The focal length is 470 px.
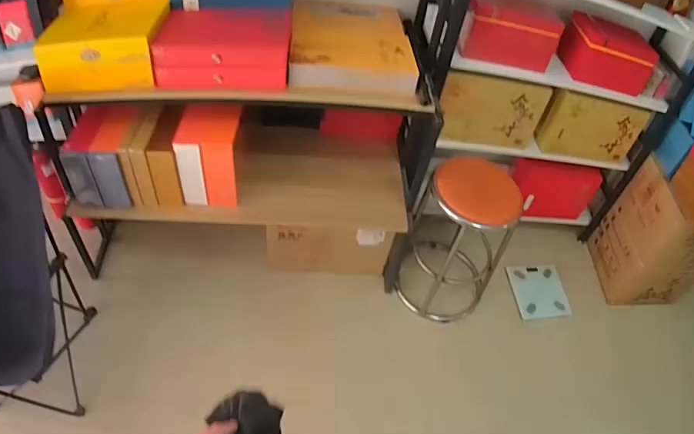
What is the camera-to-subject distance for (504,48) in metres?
1.332

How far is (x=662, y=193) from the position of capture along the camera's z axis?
1.472 meters

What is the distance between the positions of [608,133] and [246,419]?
1579 millimetres

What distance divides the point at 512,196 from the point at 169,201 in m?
1.046

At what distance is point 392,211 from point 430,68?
47.0 centimetres

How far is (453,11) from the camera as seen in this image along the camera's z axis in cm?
122.9

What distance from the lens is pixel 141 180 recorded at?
1.321 metres

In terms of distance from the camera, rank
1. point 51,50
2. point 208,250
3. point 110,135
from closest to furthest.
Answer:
point 51,50
point 110,135
point 208,250

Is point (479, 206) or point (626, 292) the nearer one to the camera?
point (479, 206)

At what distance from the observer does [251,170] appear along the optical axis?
1588 millimetres

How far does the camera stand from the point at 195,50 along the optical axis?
1.177 m

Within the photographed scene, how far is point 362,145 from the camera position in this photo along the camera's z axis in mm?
1611

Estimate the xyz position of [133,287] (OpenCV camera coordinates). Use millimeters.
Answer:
(-813, 252, 1650)

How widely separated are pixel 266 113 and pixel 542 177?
1.078 metres

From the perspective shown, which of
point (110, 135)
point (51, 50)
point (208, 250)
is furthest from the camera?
point (208, 250)

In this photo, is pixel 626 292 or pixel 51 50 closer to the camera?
pixel 51 50

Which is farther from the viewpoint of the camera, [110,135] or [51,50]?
[110,135]

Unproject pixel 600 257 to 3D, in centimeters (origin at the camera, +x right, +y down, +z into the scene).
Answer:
(110.5, 15.5, 184.8)

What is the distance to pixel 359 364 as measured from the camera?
4.825ft

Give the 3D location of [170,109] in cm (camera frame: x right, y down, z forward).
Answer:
(-52.5, -32.9, 131.9)

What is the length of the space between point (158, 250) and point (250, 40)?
845 millimetres

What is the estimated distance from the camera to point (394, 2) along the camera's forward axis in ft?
4.705

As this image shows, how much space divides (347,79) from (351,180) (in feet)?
1.385
